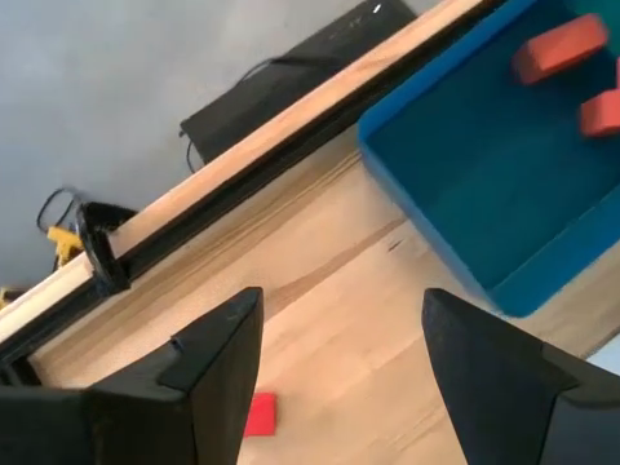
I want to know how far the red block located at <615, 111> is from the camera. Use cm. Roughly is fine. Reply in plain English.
34 centimetres or so.

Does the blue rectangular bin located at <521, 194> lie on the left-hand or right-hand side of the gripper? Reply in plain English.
That's right.

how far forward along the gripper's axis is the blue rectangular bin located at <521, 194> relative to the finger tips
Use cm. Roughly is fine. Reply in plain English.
About 26 centimetres, forward only.

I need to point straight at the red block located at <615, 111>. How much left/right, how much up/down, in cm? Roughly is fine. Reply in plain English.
Correction is 23 centimetres to the right and 4 centimetres up.

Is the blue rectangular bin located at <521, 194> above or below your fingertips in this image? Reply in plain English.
In the image, the blue rectangular bin located at <521, 194> is above the fingertips.

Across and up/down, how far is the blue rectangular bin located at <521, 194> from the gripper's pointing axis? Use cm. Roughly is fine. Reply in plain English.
The alignment correction needed for the blue rectangular bin located at <521, 194> in the end effector's frame is 17 centimetres to the right and 3 centimetres down.

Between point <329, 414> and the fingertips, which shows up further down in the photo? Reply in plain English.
Point <329, 414> is further down in the photo.

